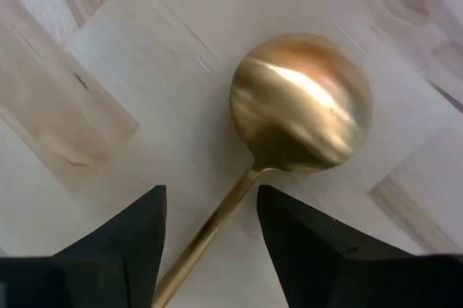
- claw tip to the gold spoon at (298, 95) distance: 4.8 cm
